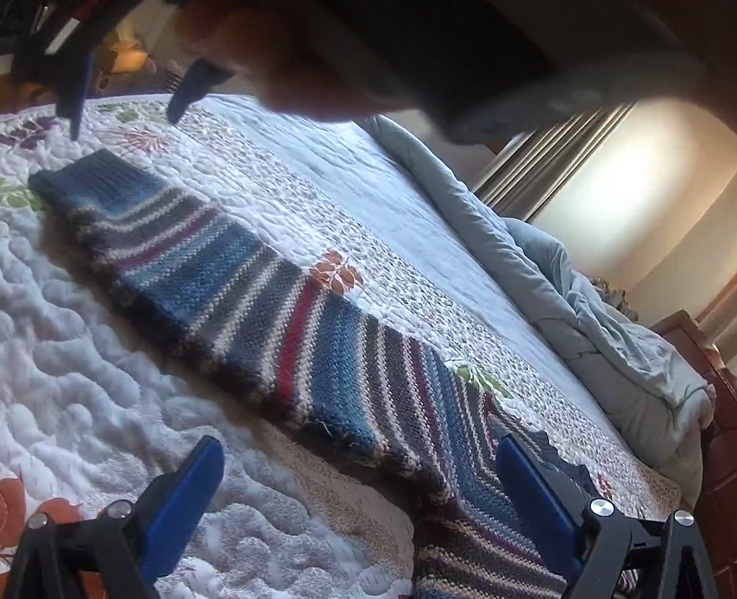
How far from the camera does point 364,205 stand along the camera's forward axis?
0.628 m

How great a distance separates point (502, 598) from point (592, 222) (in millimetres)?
2034

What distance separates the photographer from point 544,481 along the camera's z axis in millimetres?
81

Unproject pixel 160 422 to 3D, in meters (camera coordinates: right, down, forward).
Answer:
(-0.090, 0.051, 0.119)

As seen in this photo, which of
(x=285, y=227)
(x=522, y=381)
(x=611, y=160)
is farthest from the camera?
(x=611, y=160)

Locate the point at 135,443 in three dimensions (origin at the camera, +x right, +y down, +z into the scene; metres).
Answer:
(-0.095, 0.055, 0.104)

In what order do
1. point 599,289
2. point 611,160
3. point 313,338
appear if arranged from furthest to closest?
point 599,289 → point 611,160 → point 313,338

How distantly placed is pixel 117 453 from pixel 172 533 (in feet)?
0.199

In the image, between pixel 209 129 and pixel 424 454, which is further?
pixel 209 129

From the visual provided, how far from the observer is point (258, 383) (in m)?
0.164

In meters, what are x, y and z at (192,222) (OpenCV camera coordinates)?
(-0.132, -0.062, 0.229)

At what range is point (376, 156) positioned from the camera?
1021mm

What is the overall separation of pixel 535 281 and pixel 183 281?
90.7 centimetres

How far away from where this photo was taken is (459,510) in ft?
0.555

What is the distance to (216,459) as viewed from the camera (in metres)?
0.094

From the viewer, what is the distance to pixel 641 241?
5.339ft

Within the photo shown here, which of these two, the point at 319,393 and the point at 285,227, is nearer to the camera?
the point at 319,393

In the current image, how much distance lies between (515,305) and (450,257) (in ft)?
0.853

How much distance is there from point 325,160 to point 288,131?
4.11 inches

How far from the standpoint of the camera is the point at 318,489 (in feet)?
0.482

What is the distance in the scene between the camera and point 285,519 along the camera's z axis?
0.124 m

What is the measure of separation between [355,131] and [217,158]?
2.865 feet

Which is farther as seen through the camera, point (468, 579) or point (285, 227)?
point (285, 227)
